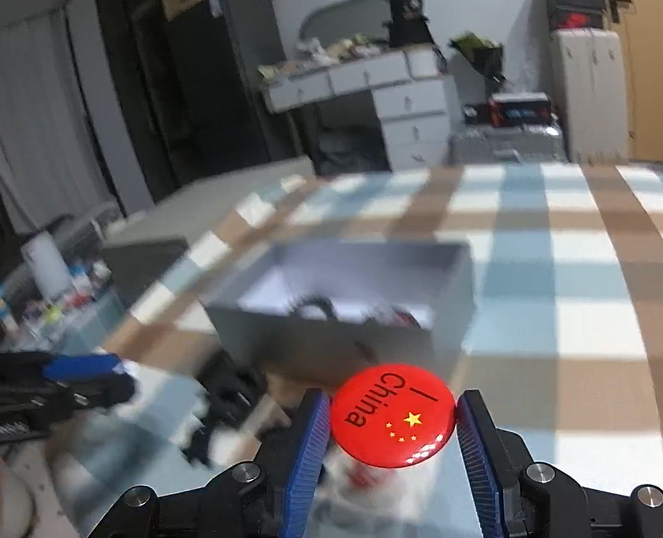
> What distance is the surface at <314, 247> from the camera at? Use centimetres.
32.2 centimetres
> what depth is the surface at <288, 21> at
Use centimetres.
204.5 centimetres
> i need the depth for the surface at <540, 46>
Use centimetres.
154.7 centimetres
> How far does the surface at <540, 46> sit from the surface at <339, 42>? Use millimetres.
1119 millimetres
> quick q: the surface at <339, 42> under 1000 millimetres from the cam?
no
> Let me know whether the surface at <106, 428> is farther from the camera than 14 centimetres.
yes
